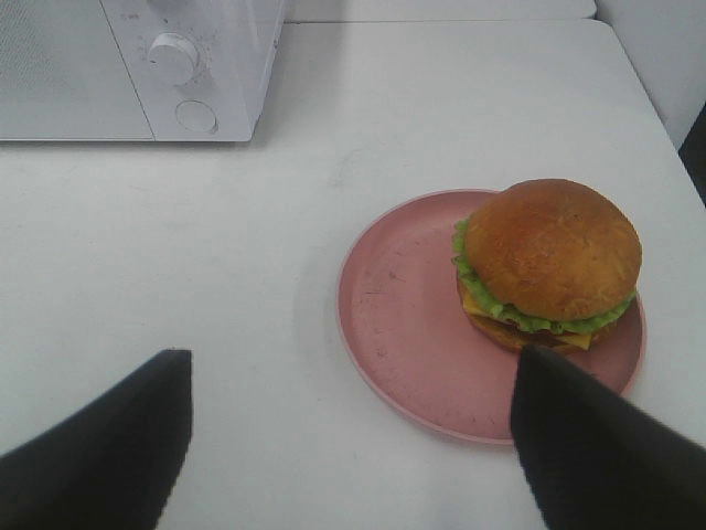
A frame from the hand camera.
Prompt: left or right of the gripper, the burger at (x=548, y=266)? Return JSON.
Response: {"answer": "right"}

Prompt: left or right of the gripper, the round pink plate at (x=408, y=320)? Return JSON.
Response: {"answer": "right"}

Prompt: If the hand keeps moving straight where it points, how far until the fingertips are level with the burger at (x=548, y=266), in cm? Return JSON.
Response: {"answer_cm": 19.3}

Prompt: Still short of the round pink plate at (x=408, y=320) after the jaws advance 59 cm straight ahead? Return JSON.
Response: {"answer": false}

